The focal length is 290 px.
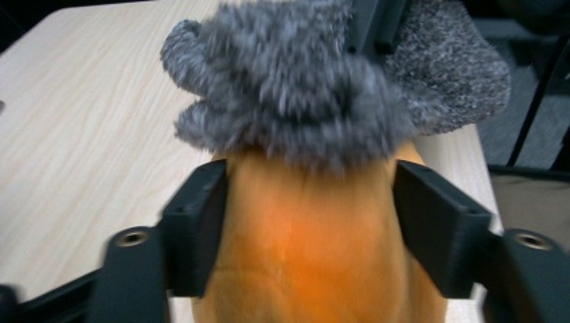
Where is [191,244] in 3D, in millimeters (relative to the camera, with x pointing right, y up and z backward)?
(-22, -19, -68)

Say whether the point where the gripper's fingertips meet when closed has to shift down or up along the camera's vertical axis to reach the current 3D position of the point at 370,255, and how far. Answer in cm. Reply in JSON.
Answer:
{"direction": "down", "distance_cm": 1.9}

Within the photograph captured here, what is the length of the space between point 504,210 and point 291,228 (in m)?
0.31

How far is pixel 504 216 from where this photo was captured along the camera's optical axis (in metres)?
0.29

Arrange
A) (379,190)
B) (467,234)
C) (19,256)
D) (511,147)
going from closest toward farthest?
1. (467,234)
2. (379,190)
3. (19,256)
4. (511,147)

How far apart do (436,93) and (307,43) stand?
2.76 inches

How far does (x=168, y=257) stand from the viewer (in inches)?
2.67

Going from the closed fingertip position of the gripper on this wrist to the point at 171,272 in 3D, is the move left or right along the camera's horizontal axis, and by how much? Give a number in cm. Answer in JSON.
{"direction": "left", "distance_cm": 3.7}

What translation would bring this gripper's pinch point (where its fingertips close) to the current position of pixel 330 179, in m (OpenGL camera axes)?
(0.003, 0.002, 0.029)

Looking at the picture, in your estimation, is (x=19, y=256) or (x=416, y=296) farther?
(x=19, y=256)

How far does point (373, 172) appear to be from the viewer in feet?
0.29

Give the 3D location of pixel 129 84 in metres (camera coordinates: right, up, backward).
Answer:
(-0.176, 0.088, -0.328)

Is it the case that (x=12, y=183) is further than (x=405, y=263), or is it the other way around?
(x=12, y=183)

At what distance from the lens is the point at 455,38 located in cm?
12.2

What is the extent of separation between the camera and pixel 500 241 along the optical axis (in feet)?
0.21

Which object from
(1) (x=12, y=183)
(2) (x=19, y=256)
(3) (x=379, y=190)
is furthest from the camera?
(1) (x=12, y=183)

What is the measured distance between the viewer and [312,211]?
0.08 m

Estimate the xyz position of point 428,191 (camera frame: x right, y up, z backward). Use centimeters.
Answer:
(3.9, -0.8, -7.9)

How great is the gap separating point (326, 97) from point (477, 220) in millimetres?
45

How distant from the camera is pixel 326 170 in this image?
8.4 centimetres

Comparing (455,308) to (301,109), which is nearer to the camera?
(301,109)

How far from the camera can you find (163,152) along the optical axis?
10.17 inches

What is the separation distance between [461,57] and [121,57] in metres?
0.38

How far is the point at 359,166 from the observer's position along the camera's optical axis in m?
0.09

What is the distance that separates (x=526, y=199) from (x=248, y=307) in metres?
0.34

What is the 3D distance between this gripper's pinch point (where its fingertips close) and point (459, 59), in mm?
82
